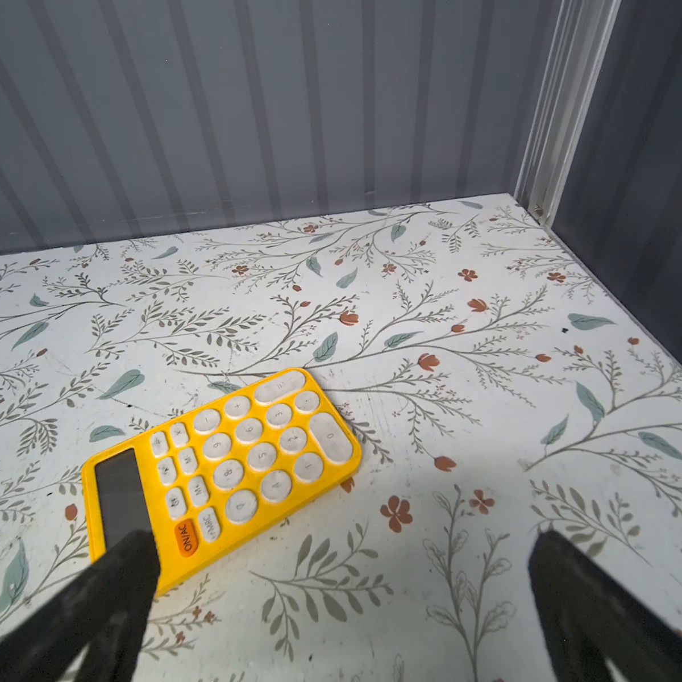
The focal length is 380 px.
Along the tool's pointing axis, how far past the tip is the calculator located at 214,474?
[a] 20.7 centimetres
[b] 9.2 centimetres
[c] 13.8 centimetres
b
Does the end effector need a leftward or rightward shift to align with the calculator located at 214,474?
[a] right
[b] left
b
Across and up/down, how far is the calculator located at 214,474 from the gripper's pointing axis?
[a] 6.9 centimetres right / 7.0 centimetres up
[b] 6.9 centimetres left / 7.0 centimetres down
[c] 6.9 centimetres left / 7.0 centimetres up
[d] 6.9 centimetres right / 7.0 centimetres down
b
